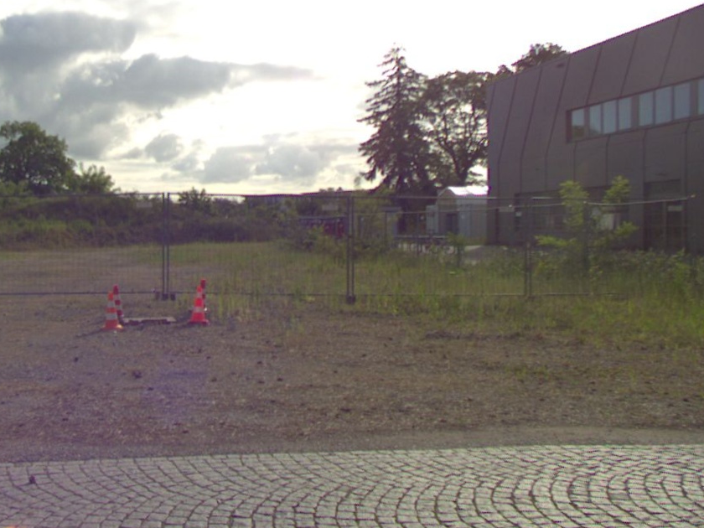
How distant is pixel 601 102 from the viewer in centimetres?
4410

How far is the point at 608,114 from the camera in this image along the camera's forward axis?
45.7 meters

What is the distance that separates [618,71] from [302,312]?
107 ft

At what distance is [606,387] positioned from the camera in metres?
8.49

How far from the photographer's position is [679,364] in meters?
9.86

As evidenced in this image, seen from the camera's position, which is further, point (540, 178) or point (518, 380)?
point (540, 178)

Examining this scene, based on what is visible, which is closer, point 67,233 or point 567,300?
point 567,300

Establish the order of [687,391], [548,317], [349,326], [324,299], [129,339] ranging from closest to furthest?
[687,391], [129,339], [349,326], [548,317], [324,299]

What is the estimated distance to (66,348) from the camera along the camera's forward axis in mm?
9697

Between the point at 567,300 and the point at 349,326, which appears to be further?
the point at 567,300

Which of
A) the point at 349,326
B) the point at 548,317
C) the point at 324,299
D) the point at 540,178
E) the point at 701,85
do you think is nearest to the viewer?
the point at 349,326

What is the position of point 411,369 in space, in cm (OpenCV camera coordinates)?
(57, 105, 902)

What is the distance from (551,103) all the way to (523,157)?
404 centimetres

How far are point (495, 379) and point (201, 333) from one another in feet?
13.5

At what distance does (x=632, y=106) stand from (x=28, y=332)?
36.1m

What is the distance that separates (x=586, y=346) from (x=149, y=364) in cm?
539

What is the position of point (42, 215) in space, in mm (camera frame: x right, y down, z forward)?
(-25215, -3807, 65036)

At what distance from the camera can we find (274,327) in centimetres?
1185

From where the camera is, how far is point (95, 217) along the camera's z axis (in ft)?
220

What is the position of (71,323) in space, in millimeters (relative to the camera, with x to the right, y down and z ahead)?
(-4190, 879, 12055)

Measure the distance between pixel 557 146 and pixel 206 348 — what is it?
132 feet

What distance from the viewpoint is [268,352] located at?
31.9 feet

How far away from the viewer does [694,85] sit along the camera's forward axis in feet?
125
